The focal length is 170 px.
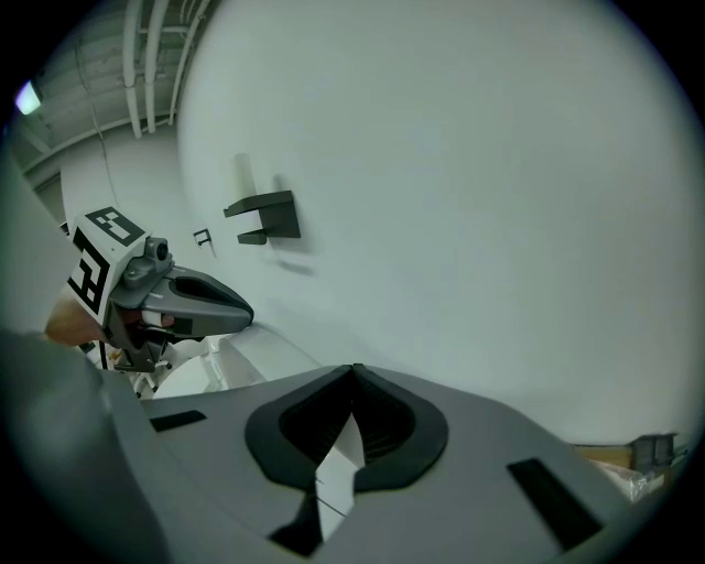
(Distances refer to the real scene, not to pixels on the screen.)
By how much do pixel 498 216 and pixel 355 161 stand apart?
0.611 ft

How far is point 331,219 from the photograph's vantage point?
26.9cm

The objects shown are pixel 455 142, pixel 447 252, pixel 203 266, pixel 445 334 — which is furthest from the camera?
pixel 203 266

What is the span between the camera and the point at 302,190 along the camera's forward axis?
274mm

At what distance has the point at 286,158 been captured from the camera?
0.852 feet

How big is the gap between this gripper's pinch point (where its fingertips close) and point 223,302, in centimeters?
13.4

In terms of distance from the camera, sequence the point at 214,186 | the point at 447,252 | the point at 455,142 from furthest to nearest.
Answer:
the point at 214,186, the point at 447,252, the point at 455,142

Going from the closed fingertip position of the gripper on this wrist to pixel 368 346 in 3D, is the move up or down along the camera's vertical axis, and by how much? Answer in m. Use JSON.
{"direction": "down", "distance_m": 0.088}

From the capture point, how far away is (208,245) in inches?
43.05

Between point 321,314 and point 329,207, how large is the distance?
265 mm

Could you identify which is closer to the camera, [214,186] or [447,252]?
[447,252]

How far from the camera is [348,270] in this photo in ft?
0.971

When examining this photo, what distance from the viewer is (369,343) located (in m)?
0.353

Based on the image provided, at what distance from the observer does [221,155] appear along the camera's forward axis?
40.5 cm

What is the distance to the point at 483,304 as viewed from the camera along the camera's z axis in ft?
0.596

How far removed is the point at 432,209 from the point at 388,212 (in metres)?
0.057

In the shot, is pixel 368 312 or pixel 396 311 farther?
pixel 368 312

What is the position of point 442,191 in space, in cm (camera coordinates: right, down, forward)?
(9.7, -10.1, 15.8)

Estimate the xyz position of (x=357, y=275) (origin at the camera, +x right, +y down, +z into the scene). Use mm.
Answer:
(7, -13, 289)

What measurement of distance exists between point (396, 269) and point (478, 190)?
144 millimetres

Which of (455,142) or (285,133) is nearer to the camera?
(455,142)

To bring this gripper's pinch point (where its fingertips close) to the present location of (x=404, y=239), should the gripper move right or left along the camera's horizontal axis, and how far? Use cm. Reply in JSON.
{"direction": "right", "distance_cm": 7.4}

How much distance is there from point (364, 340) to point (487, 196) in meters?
0.337

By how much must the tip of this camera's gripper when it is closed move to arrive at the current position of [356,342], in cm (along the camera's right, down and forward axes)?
(1.3, 8.5, 27.7)

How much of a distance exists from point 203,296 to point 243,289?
0.811 metres

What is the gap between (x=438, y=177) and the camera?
6.04 inches

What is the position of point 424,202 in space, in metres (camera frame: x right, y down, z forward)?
(0.082, -0.094, 0.175)
